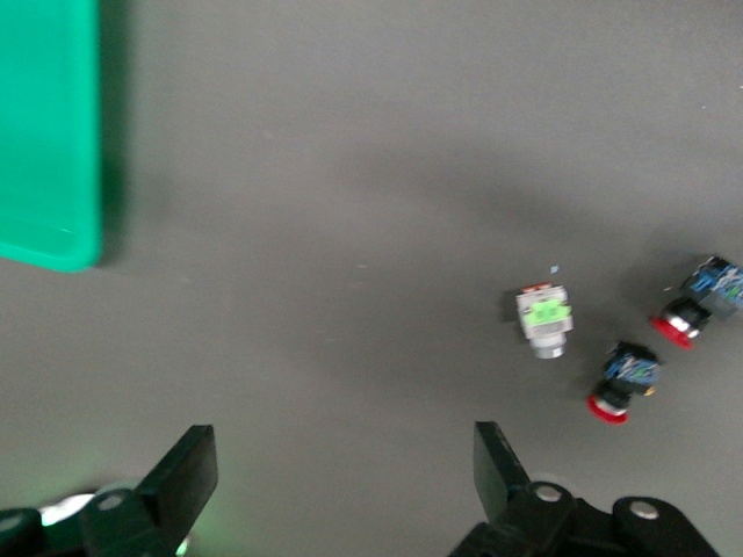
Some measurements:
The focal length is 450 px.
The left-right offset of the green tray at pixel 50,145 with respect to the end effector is 25.0cm left.
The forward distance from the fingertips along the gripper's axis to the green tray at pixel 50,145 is 20.7cm.
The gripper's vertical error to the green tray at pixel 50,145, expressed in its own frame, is 15.5cm up.
